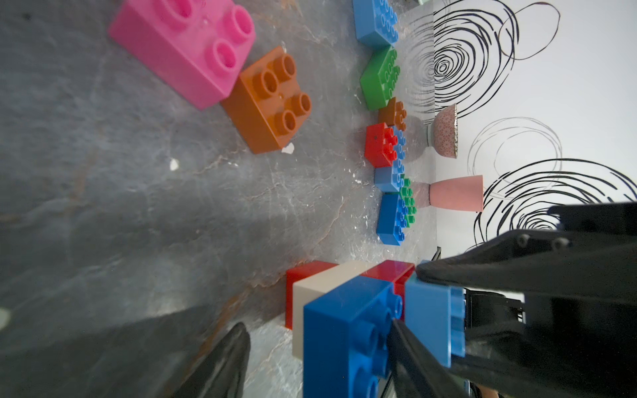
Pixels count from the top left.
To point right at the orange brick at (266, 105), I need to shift 2 cm left and 8 cm up.
